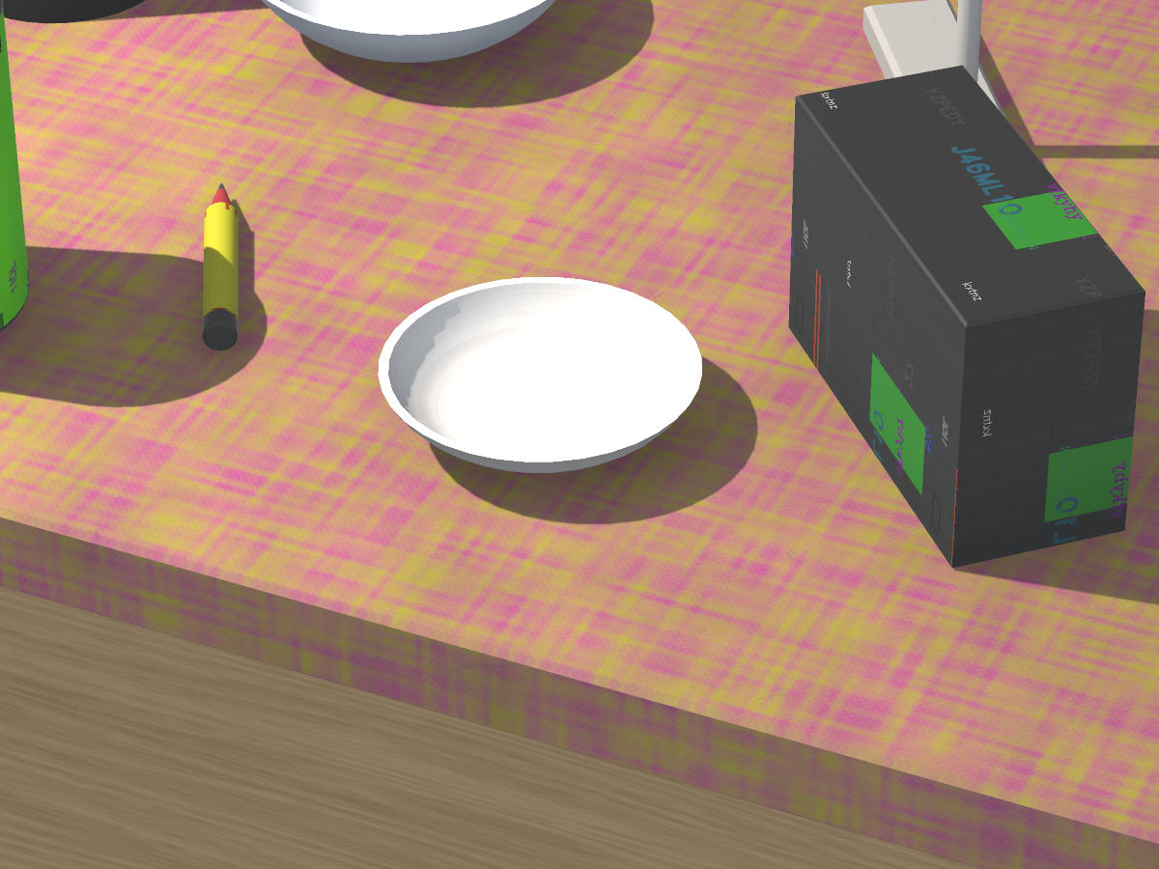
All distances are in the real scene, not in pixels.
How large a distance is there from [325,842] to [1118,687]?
106.9cm

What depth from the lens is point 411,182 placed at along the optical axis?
1.40 metres

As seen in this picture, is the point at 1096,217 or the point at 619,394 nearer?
the point at 619,394

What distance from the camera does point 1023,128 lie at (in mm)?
1427

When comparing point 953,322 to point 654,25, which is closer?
point 953,322

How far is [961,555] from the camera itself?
123.1 cm

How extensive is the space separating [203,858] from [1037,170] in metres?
1.05

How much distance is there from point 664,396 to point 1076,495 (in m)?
0.13

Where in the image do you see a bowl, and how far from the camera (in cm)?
(540, 373), 130.7 cm

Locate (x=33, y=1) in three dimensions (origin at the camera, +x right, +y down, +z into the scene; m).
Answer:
(-0.187, -0.149, 1.481)

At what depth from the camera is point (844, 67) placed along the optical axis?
4.790 ft

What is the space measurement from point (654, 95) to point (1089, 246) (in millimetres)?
266

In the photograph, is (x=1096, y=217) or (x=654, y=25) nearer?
(x=1096, y=217)

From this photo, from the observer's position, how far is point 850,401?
1.29m

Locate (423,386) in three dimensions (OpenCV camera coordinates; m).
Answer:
(-0.047, -0.014, 1.294)

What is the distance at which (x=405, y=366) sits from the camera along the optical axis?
129.3cm

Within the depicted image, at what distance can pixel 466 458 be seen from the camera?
1254 mm

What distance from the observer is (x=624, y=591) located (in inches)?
48.27
